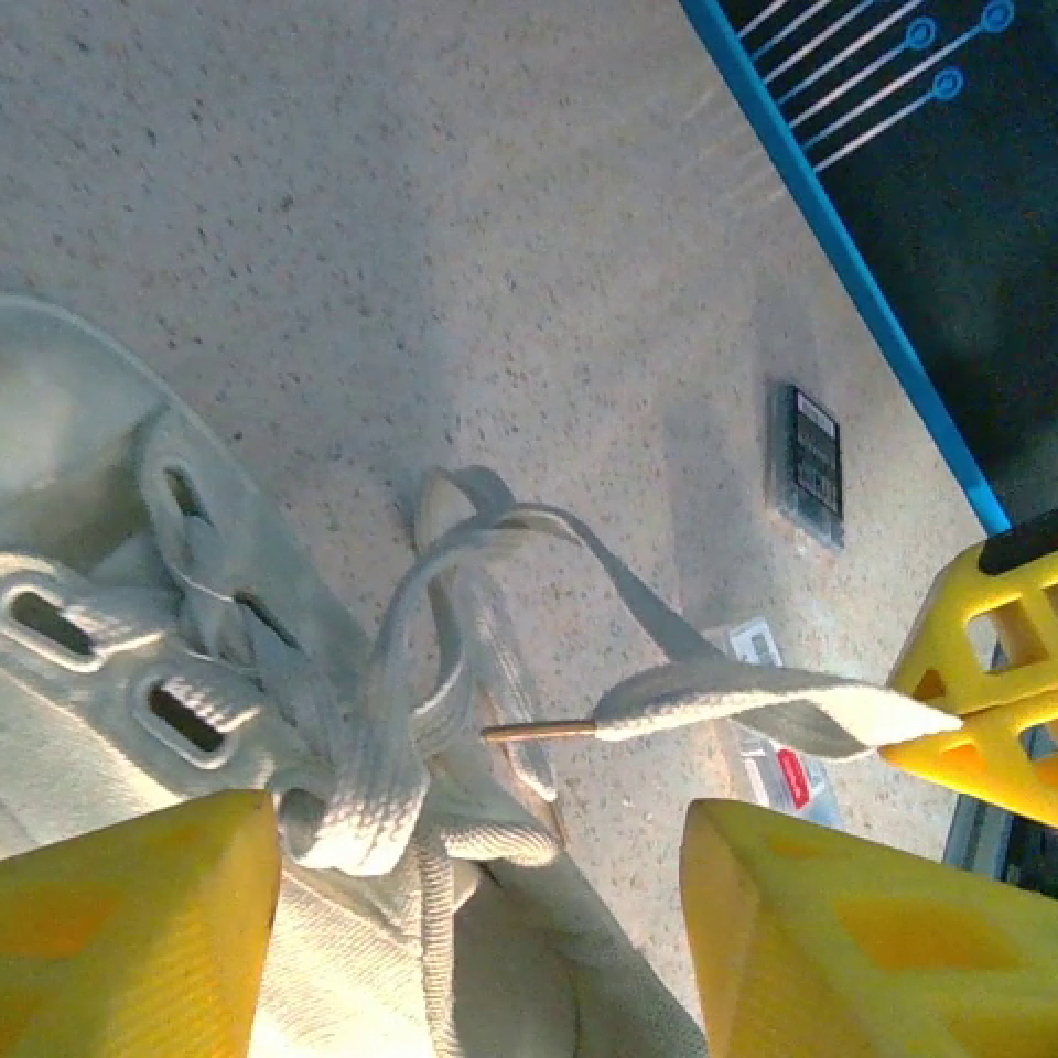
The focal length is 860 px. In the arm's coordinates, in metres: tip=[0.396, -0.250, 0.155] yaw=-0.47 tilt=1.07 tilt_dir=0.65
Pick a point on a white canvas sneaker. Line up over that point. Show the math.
White canvas sneaker: pixel (49, 627)
Where the gripper would land: (94, 880)
Gap right in the picture ≈ -0.030 m
Gap up in the picture ≈ 0.042 m
Picture right, in the arm's axes = (cos(yaw), sin(yaw)) = (cos(-0.47), sin(-0.47)) = (0.892, -0.453)
Picture up, in the arm's axes = (-sin(yaw), cos(yaw)) = (0.453, 0.892)
Move = gap right × picture right + gap up × picture up = -0.030 × (0.892, -0.453) + 0.042 × (0.453, 0.892) = (-0.008, 0.051) m
Goal = tip + move = (0.396, -0.250) + (-0.008, 0.051) = (0.388, -0.199) m
Length of the move = √((-0.008)² + 0.051²) = 0.052 m
Already lined up (within 0.02 m)? 0.052 ≥ 0.02, so no
